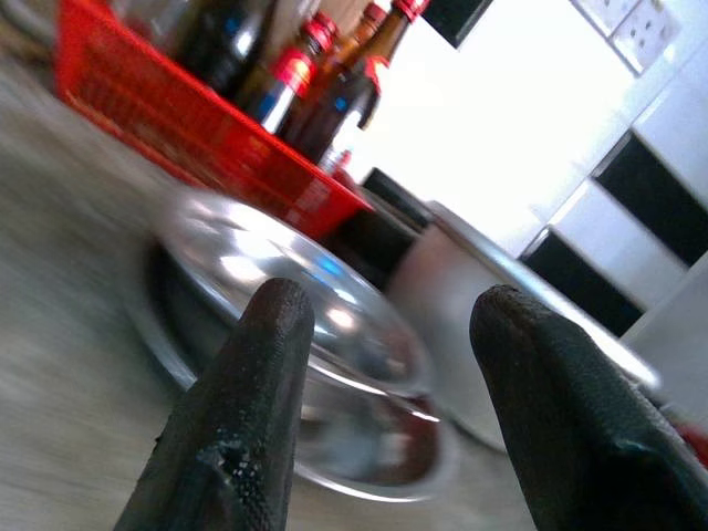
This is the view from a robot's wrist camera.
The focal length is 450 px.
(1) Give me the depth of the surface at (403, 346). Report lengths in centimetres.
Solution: Around 26.1 centimetres.
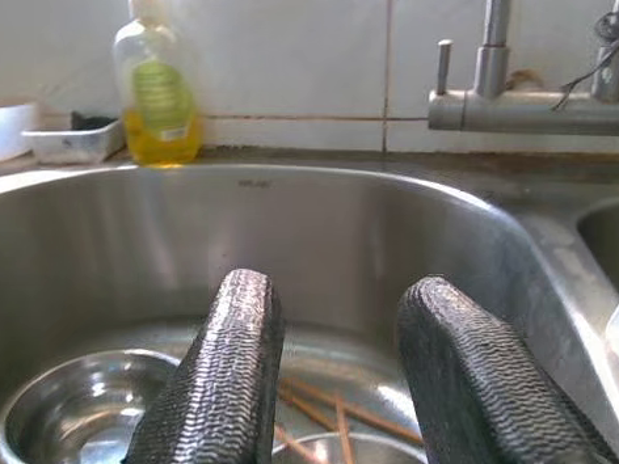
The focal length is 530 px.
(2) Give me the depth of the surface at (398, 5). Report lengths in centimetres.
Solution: Around 47.3 centimetres.
